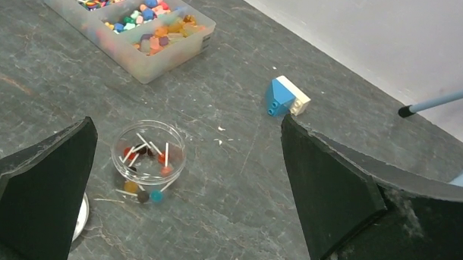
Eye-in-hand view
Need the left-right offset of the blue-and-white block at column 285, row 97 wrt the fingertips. right: 5.9 inches
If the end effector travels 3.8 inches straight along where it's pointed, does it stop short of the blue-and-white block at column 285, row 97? yep
